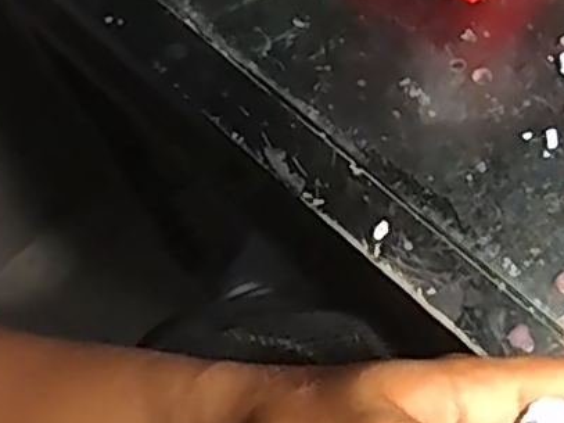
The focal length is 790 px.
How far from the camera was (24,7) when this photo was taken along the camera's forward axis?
0.863 metres

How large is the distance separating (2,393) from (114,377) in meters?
0.051

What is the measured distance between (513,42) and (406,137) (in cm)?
8.6

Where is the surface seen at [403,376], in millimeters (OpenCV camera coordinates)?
(43, 56, 279)

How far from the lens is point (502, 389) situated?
27.9cm

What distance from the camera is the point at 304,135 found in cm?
42.0

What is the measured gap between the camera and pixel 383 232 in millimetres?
392

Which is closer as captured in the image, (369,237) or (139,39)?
(369,237)

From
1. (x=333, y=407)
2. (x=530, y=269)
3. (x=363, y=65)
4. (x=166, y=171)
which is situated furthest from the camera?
(x=166, y=171)

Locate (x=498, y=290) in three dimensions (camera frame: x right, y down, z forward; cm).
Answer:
(10.4, 3.8, 37.6)

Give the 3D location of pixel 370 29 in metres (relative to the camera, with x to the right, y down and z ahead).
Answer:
(0.050, -0.102, 0.438)

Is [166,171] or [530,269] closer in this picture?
[530,269]

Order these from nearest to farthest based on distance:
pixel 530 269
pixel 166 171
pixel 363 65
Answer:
pixel 530 269
pixel 363 65
pixel 166 171

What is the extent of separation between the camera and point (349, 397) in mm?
276

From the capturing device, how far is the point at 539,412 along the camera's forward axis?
0.282 metres

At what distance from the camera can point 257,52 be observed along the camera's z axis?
439mm

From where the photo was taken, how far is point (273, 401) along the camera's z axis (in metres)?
0.295

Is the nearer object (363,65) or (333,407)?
(333,407)

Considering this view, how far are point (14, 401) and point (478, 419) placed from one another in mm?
190

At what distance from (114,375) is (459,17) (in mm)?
258

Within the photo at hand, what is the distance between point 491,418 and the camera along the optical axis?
27.8 centimetres

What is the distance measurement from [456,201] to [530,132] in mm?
55

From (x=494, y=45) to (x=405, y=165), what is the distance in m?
0.091
